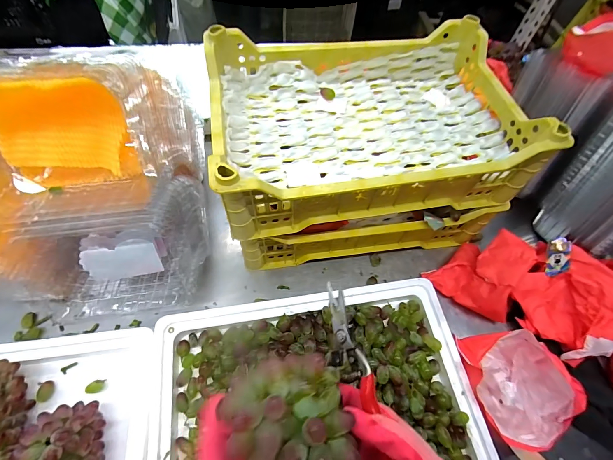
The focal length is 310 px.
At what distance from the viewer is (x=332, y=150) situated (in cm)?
47.3

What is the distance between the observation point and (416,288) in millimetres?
520

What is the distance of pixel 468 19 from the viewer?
0.517 metres

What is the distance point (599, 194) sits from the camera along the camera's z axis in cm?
51.4

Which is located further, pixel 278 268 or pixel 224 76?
pixel 278 268

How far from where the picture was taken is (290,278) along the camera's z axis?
560mm

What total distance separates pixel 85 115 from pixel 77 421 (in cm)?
35.1

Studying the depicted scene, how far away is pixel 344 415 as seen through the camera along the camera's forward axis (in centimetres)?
23.1

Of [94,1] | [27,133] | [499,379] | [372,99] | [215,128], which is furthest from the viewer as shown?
[94,1]

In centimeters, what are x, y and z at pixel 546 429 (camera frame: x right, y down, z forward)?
(34.5, 28.7, 44.3)

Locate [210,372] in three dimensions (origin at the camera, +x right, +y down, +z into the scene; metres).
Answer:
(-0.139, 0.208, 0.447)

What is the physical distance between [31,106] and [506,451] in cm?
68.1

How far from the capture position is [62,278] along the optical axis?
0.421 metres

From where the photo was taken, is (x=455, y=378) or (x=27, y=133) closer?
(x=27, y=133)

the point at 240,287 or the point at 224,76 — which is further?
the point at 240,287

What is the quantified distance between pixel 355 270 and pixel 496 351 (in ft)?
0.836

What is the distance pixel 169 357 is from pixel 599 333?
0.632 metres

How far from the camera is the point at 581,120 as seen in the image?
52.8 centimetres

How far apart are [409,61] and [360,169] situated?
0.274 meters

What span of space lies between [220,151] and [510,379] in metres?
0.528

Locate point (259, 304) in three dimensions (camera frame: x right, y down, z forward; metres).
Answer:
(-0.076, 0.120, 0.493)

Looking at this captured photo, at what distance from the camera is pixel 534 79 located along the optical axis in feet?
1.885

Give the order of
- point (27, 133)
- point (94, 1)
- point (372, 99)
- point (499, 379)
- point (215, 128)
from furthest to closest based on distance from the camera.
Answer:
point (94, 1)
point (372, 99)
point (499, 379)
point (215, 128)
point (27, 133)
